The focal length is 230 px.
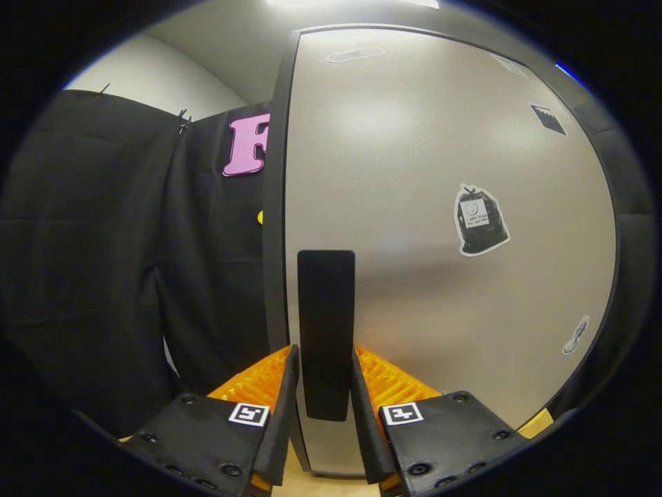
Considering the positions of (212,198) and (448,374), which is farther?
(212,198)

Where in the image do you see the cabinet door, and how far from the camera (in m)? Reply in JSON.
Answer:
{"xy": [432, 207], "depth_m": 0.148}

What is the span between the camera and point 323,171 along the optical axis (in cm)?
15.9

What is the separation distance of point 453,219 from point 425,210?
23 millimetres

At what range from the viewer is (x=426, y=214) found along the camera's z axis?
148mm

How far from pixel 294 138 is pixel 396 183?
0.093 metres

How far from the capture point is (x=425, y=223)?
0.488 ft

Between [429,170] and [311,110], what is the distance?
11.6 centimetres

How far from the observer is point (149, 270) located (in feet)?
1.866

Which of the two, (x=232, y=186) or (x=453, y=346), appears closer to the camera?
(x=453, y=346)

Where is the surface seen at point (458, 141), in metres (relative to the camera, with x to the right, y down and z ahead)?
(0.109, -0.102, 0.142)

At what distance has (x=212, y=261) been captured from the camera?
64.0cm

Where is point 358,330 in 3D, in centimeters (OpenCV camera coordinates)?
(2.1, 6.8, 14.9)

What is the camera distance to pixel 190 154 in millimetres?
628

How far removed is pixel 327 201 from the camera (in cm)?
15.8

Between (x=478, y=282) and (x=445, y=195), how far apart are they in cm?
8.0

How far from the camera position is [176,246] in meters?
0.617
